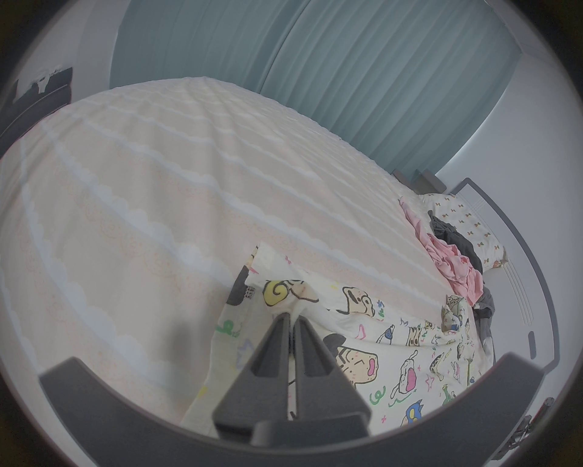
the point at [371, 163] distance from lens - 0.795 m.
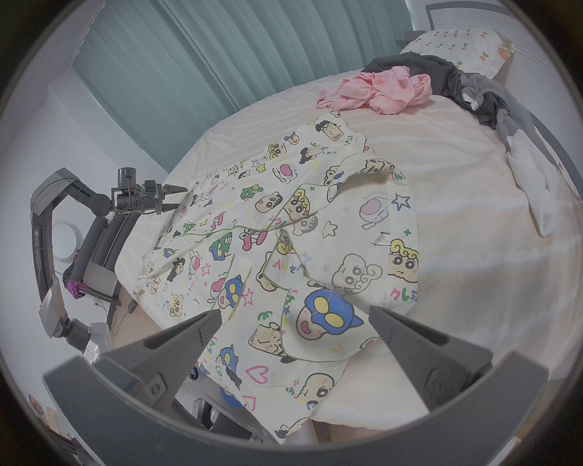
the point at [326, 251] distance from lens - 0.173 m.
